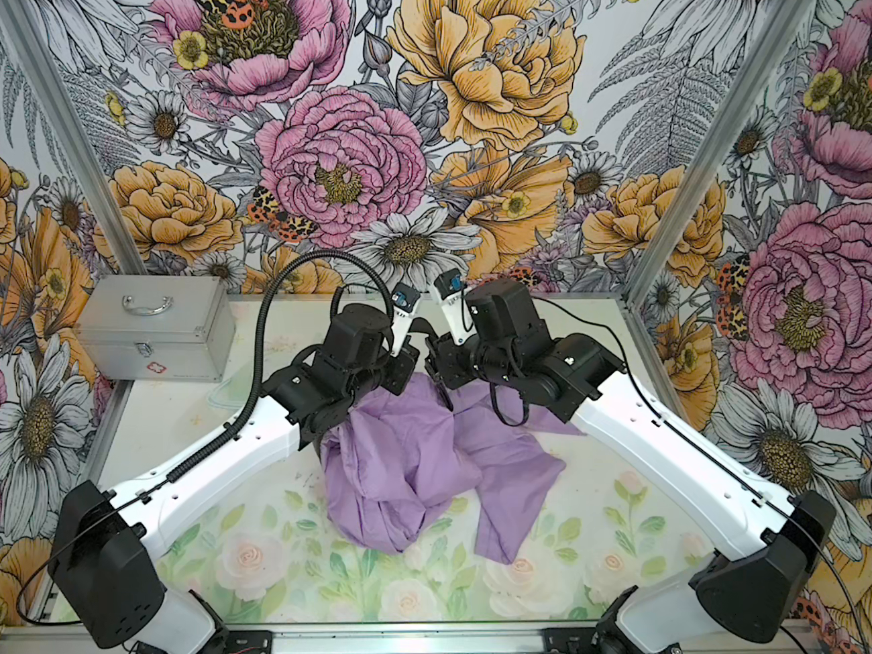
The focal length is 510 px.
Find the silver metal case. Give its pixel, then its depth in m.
(156, 327), 0.970 m
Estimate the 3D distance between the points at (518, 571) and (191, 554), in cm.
54.6
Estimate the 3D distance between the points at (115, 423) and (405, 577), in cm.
63.9
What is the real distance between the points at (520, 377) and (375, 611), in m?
0.492
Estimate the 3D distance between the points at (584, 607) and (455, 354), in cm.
48.3
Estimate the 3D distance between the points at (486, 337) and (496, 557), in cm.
46.0
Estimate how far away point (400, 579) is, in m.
0.833
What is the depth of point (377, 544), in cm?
81.6
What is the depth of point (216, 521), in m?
0.894
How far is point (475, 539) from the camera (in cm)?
87.0
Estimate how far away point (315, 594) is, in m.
0.818
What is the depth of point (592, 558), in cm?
85.1
